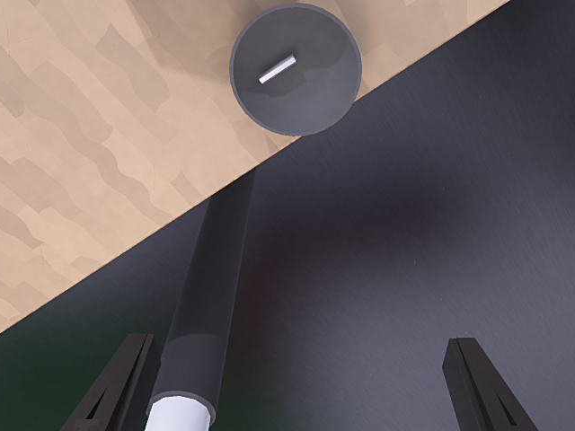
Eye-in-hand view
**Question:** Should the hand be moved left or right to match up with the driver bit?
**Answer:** left

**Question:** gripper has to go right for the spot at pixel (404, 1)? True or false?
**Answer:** true

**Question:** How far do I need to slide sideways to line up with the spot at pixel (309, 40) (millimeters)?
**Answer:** right 4 mm

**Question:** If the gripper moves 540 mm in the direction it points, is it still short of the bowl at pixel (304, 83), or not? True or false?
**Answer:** false

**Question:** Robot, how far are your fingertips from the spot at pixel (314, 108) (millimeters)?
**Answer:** 302 mm

